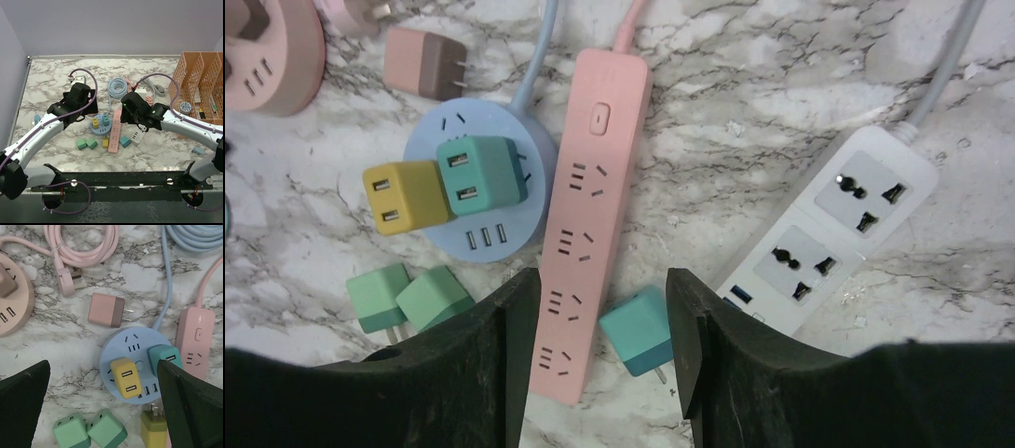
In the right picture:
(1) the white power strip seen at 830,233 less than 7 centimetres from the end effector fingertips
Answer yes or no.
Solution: No.
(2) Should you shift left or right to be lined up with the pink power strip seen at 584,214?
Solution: Left.
